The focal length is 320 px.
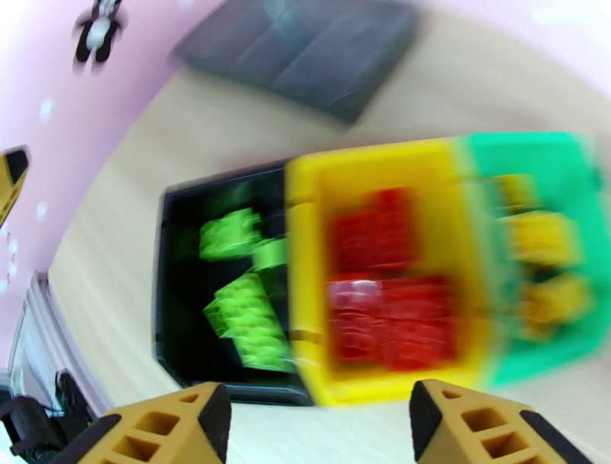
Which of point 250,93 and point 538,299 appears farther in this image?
point 250,93

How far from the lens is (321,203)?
0.764 feet

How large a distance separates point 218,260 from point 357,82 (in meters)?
0.212

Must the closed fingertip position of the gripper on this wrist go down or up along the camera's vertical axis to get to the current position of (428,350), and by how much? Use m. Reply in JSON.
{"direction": "down", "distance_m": 0.027}

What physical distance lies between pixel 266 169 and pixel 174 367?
0.562 feet

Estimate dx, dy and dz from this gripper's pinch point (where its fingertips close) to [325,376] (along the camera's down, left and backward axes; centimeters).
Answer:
(4.0, -0.5, -10.8)

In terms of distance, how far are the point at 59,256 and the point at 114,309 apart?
0.187 metres

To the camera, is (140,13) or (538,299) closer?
(538,299)

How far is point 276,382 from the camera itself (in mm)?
225

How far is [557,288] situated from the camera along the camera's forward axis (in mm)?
192

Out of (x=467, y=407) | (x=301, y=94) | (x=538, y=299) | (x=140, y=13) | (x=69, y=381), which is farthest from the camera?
(x=140, y=13)

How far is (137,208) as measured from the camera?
0.361 meters

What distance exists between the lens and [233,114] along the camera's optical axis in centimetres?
36.2

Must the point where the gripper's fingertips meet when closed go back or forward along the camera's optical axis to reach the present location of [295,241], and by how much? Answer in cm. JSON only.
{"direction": "forward", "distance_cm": 11.9}

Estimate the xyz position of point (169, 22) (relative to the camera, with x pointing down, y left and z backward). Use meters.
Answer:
(-0.370, 0.246, -0.400)

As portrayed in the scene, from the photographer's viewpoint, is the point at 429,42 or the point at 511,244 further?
the point at 429,42

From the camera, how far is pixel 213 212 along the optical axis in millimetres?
285

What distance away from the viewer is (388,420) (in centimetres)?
23.0

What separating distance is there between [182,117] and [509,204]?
0.400 m

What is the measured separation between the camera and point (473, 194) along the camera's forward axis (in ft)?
0.618

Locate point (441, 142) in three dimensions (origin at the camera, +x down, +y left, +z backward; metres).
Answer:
(-0.068, -0.089, -0.204)

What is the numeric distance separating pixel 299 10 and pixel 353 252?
1.000 feet

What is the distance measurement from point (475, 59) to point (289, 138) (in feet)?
0.824

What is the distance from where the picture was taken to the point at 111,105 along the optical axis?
1.347 ft

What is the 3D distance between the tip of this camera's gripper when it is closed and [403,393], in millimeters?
135

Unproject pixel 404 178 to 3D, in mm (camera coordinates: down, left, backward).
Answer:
(-46, -66, -228)

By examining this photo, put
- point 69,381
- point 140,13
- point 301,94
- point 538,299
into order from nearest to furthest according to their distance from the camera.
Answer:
point 538,299 < point 301,94 < point 69,381 < point 140,13
